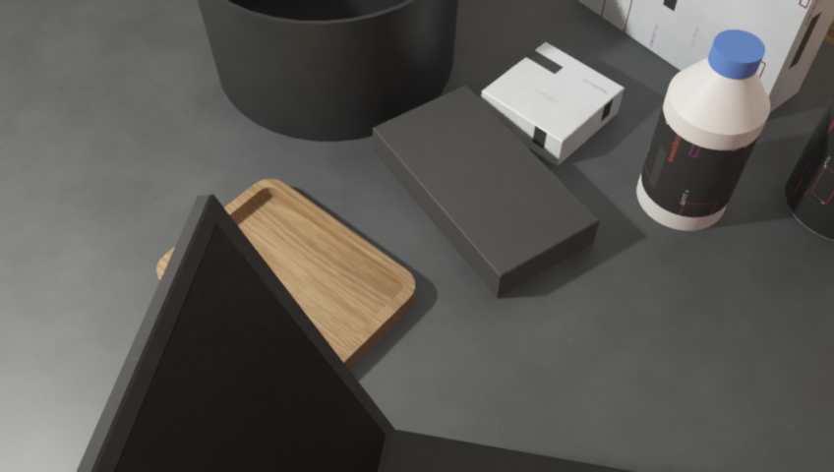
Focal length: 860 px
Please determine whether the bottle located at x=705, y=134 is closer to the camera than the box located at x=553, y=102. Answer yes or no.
Yes
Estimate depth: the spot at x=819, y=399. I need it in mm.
528 millimetres
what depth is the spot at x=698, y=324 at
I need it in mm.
560 millimetres
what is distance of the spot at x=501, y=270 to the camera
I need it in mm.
552 millimetres
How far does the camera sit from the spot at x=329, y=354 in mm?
437 millimetres
